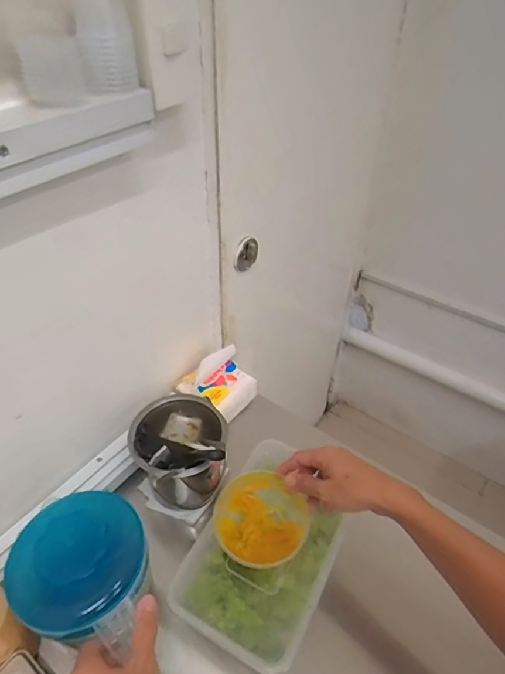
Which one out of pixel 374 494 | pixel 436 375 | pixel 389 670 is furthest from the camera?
pixel 436 375

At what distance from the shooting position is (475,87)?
0.666 metres

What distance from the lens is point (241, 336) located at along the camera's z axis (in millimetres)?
1575

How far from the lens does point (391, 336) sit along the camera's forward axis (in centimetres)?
150.4

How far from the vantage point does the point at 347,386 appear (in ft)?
5.661

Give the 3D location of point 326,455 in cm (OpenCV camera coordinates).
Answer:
(8.7, 13.9, 52.6)

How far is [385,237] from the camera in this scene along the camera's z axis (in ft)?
3.951

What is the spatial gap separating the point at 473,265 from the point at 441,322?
1.053 ft

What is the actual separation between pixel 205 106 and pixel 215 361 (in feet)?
1.243

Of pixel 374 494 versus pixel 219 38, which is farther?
pixel 219 38

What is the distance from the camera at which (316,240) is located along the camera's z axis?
1348 millimetres

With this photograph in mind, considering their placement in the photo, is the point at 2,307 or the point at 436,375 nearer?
the point at 2,307

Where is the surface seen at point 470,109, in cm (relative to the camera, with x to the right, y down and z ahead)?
(34.5, -36.0, 70.8)

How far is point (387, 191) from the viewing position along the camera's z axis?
1.063m

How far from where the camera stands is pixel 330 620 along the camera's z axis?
0.730 metres

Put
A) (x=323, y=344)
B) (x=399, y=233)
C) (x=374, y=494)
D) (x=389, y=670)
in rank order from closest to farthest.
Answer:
(x=374, y=494), (x=389, y=670), (x=399, y=233), (x=323, y=344)

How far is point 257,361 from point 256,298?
234 millimetres

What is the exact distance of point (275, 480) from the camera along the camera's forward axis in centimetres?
57.4

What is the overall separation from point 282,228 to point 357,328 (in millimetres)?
422

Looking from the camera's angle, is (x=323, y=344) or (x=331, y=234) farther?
(x=323, y=344)

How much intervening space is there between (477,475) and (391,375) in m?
0.495

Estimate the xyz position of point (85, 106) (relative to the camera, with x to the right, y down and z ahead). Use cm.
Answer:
(-14.9, -20.6, 40.2)

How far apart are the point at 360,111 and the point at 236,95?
37.0 cm
